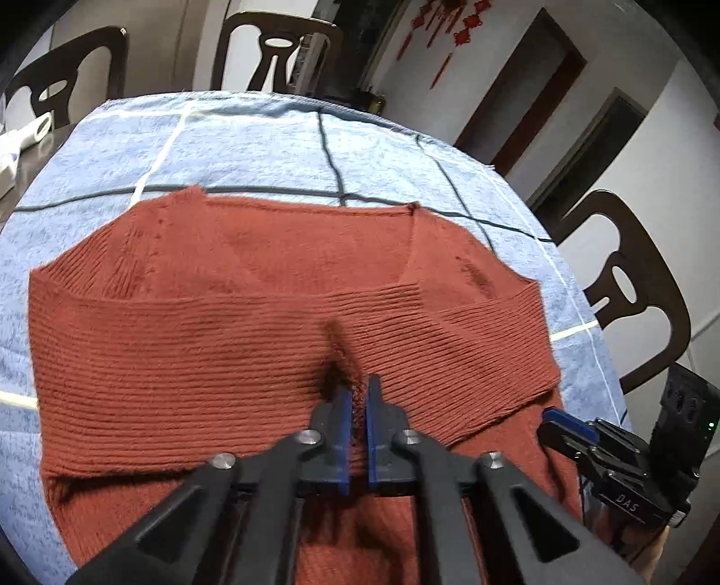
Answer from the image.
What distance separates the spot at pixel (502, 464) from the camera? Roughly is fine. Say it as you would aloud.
Sixty-four millimetres.
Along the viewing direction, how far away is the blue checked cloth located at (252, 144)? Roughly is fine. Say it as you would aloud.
Two hundred twenty-four millimetres.
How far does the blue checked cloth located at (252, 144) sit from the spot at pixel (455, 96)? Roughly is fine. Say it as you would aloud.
Two thousand four hundred seven millimetres.
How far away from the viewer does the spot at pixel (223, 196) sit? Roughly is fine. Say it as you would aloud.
One hundred seventy-five millimetres.
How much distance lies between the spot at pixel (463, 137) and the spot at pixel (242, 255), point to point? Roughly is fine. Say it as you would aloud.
Two thousand five hundred thirty-seven millimetres.
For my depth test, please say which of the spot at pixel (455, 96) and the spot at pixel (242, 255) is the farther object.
The spot at pixel (455, 96).
